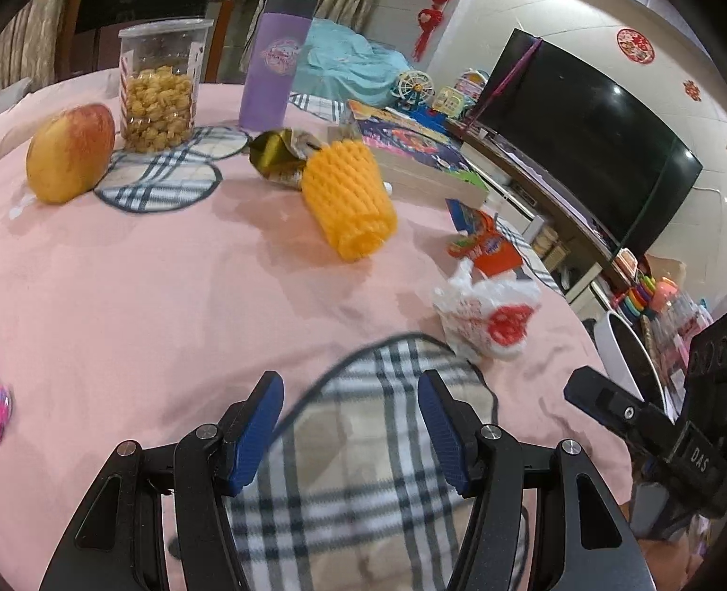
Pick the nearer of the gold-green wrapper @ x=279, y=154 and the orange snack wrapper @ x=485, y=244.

the gold-green wrapper

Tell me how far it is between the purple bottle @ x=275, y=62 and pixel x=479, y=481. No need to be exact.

15 inches

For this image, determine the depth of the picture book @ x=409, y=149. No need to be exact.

12 inches

